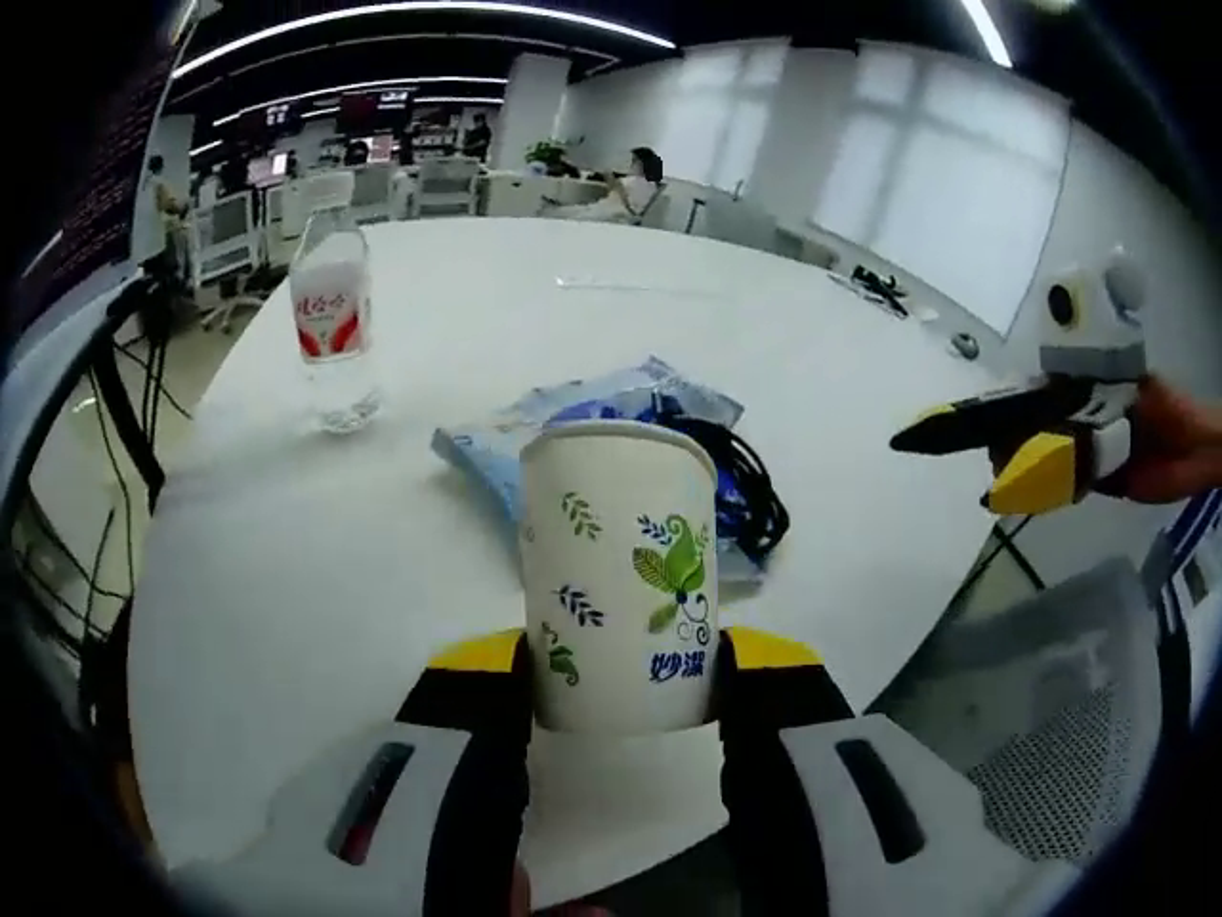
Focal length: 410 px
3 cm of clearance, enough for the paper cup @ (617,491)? no
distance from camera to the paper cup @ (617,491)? 102 mm from the camera.
